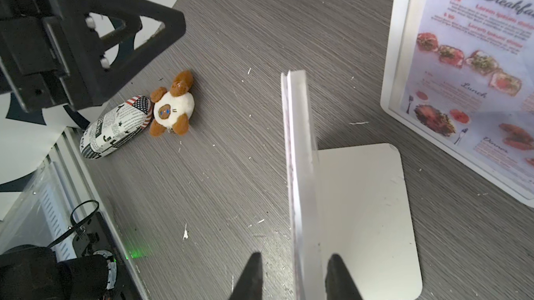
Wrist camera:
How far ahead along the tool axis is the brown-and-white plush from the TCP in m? Roughly 0.305 m ahead of the tips.
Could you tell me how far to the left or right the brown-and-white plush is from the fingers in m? 0.203 m to the left to line up with the brown-and-white plush.
